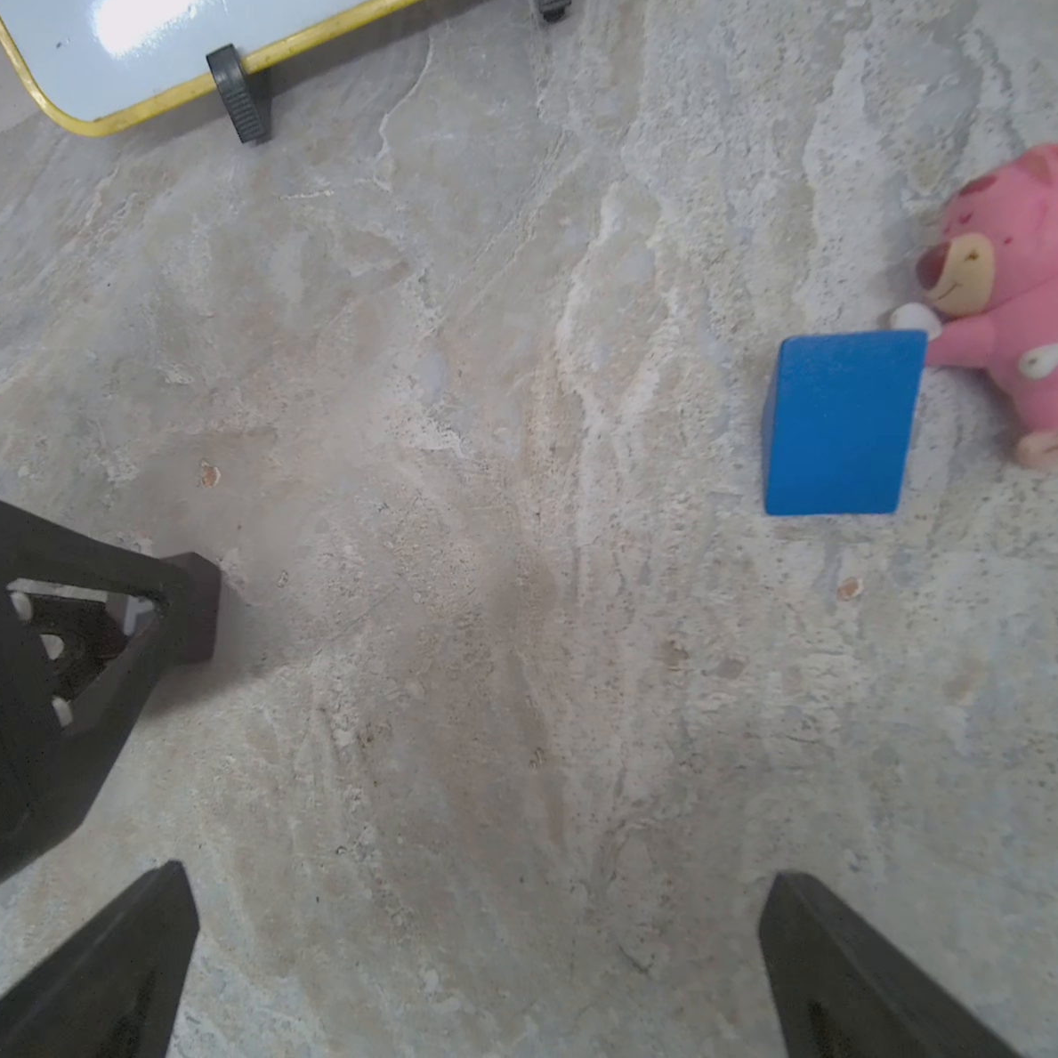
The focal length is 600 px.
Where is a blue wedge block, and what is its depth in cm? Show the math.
Position in the image: (841, 422)
Edges: (844, 334), (844, 514)
Span in the image = 514 - 334 = 180 px
Physical span ≈ 4.1 cm
Depth = focal length · physical span / span in the image = 600 · 4.1 / 180 = 13.7 cm
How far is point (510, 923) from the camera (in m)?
0.142
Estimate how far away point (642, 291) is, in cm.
19.5
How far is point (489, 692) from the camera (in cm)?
16.2
